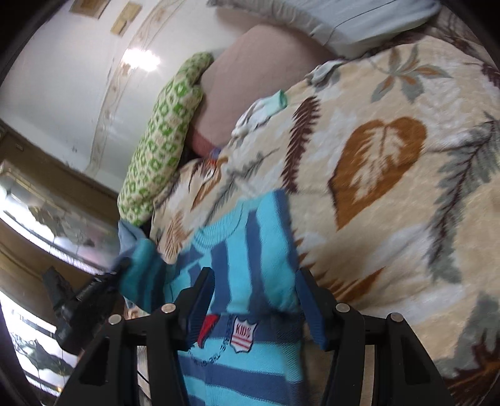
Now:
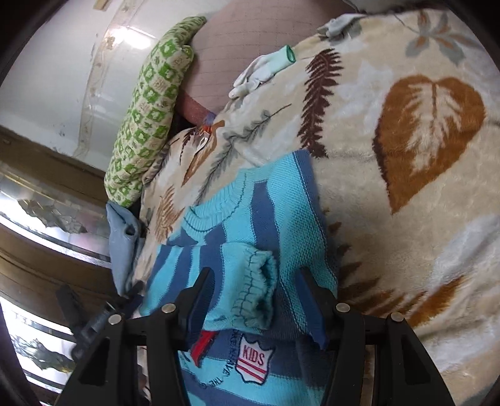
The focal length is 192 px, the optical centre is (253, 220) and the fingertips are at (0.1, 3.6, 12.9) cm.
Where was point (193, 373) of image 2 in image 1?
[195, 357]
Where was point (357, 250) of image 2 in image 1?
[313, 254]
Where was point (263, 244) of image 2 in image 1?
[252, 254]
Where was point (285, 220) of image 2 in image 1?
[267, 237]
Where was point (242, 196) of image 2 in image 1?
[239, 220]
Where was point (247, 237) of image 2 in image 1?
[241, 250]
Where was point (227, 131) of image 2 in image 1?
[230, 168]
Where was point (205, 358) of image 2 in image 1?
[207, 340]
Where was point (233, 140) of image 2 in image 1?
[234, 176]
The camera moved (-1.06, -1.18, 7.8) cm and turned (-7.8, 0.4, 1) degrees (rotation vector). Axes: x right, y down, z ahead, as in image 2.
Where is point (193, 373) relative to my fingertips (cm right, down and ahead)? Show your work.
In image 1: (195, 357)
Lens distortion: too large to triangulate
Estimated depth ≈ 16.7 cm
Right of the camera ≈ -7.2 cm
Down from the camera ≈ 18.4 cm
Offset = (right, down, depth) − fingertips = (-7.2, 18.4, 16.7) − (0.1, 3.6, 12.9) = (-7.3, 14.8, 3.8) cm
Is that point where the fingertips would close? no
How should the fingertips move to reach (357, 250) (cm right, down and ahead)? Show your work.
In image 1: (313, 254)
Lens distortion: too large to triangulate
Estimated depth ≈ 12.0 cm
Right of the camera ≈ 7.3 cm
Down from the camera ≈ 2.1 cm
Offset = (right, down, depth) − fingertips = (7.3, 2.1, 12.0) − (0.1, 3.6, 12.9) = (7.2, -1.5, -0.9) cm
Is that point where the fingertips would close? no
